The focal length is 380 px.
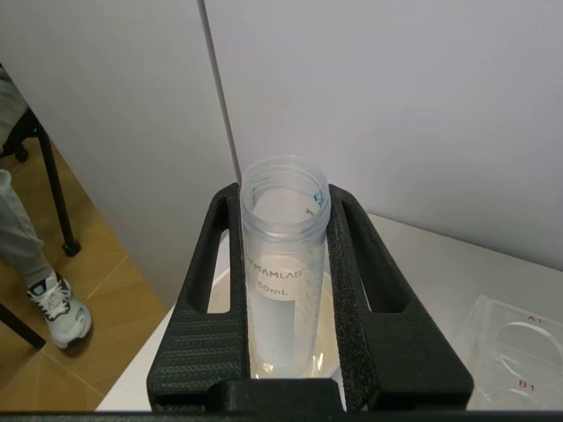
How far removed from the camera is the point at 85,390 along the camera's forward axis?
1017mm

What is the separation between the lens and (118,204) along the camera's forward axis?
2.390 feet

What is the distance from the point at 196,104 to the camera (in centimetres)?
38.3

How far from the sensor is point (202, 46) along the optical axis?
1.054ft

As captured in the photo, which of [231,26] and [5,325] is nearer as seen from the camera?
[231,26]

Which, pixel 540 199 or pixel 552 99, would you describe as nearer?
pixel 552 99

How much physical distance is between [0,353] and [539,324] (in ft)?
4.63

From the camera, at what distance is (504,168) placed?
0.898 feet

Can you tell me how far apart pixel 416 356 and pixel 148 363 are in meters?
0.27

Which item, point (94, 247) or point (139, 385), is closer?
point (139, 385)

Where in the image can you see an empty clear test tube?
(284, 275)

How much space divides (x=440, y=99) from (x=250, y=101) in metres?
0.16

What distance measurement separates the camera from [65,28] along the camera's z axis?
39.8 centimetres

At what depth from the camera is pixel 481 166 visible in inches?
11.03

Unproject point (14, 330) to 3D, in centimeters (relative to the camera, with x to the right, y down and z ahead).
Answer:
(-81.0, 36.4, 108.0)

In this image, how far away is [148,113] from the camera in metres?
0.44

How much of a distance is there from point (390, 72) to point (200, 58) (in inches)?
6.60

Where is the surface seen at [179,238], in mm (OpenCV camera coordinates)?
(-187, 49, 677)
